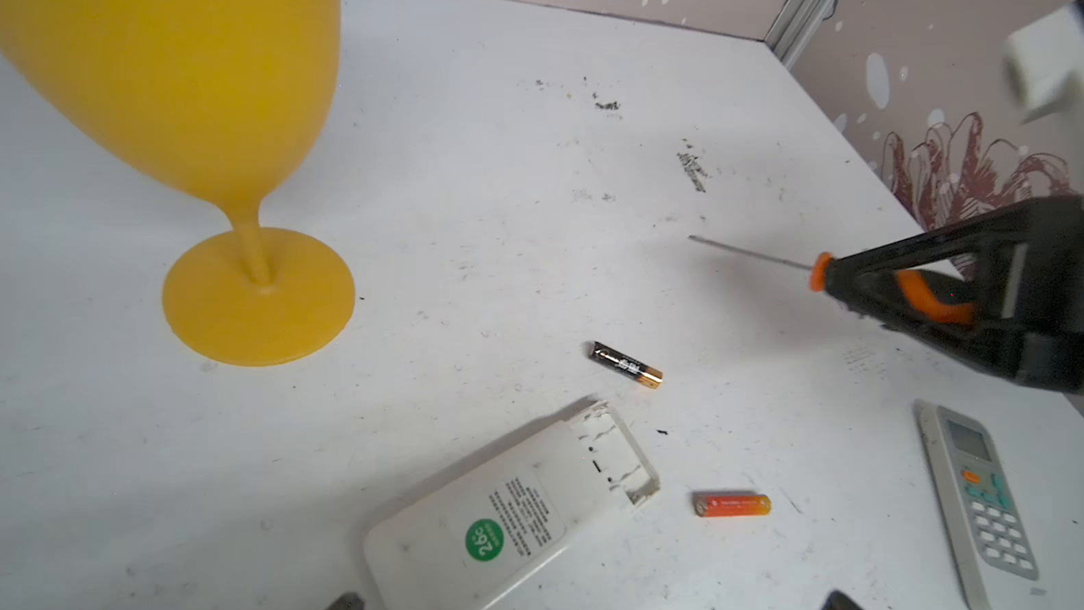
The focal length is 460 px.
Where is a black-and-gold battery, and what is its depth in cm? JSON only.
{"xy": [635, 369], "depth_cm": 26.5}
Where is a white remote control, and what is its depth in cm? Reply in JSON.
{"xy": [1004, 586], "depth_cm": 27.3}
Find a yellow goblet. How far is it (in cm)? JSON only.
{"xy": [178, 46], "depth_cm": 10.1}
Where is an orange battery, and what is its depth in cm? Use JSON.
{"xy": [712, 506], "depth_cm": 23.6}
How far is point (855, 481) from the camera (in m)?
0.291
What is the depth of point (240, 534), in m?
0.171
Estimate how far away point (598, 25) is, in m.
0.479
